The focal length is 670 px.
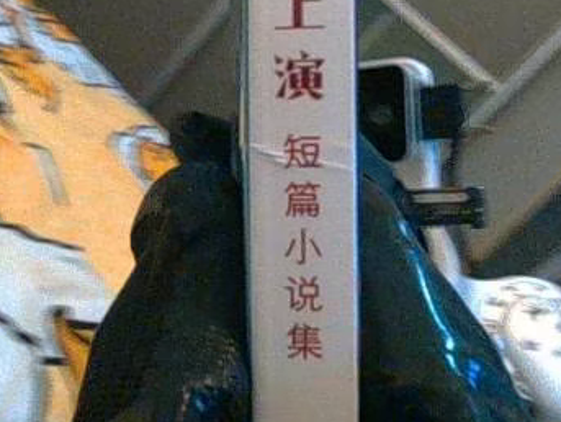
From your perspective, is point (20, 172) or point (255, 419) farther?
point (20, 172)

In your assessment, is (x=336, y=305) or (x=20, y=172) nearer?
(x=336, y=305)

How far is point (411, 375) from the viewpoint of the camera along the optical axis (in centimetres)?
6.2

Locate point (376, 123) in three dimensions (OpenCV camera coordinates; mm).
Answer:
(38, -35, 269)

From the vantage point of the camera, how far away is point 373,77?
0.268 meters

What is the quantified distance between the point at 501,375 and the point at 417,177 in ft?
0.686

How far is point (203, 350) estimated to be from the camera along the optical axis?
0.062 metres

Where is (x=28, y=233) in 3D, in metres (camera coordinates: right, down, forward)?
(-0.169, 0.016, 0.440)

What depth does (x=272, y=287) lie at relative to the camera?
6.2 centimetres

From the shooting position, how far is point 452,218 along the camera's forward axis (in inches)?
10.09

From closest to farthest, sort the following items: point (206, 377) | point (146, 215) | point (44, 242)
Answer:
point (206, 377)
point (146, 215)
point (44, 242)

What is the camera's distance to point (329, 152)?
0.062 metres

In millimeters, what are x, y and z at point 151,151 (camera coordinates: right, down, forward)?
(-168, -77, 857)

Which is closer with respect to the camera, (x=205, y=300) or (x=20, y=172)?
(x=205, y=300)

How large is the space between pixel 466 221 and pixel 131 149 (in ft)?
2.019

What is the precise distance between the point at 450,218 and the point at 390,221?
184 mm

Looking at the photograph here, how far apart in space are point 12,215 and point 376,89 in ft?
0.939

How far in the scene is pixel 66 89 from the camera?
80.0 cm

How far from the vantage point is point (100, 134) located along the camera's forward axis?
2.553 feet

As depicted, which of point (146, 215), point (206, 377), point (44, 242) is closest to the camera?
point (206, 377)

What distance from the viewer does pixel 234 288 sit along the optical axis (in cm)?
6.9
